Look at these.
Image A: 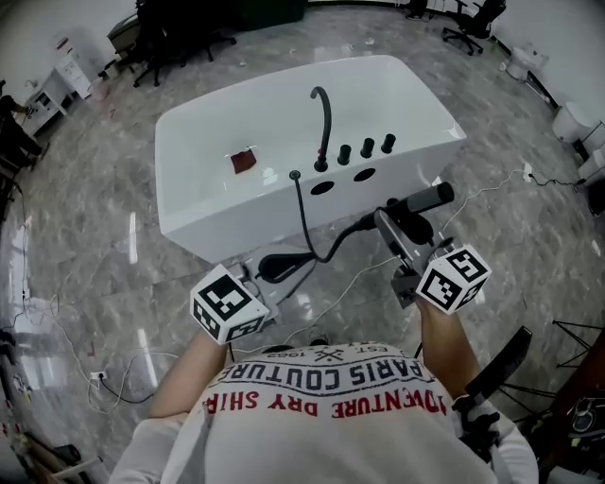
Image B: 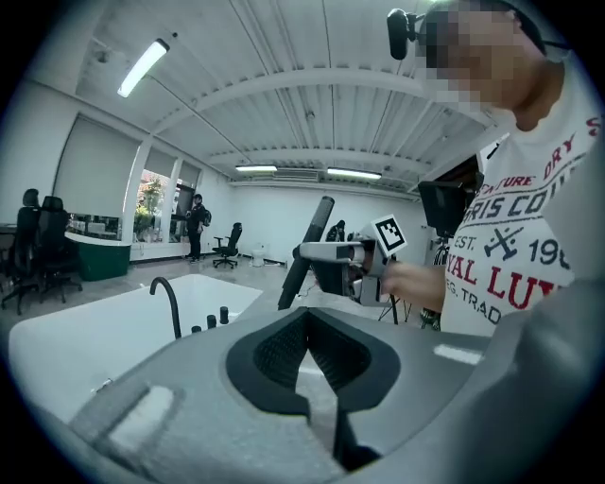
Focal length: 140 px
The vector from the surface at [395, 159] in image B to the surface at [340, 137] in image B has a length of 4 feet.
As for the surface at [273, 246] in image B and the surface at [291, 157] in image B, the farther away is the surface at [273, 246] in image B.
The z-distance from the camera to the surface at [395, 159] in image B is 8 feet.
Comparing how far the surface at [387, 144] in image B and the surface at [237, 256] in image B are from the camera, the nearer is the surface at [387, 144] in image B.
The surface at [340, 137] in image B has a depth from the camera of 7 feet.
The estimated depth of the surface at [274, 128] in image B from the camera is 7 feet.
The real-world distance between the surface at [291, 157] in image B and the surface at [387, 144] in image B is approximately 7 feet.
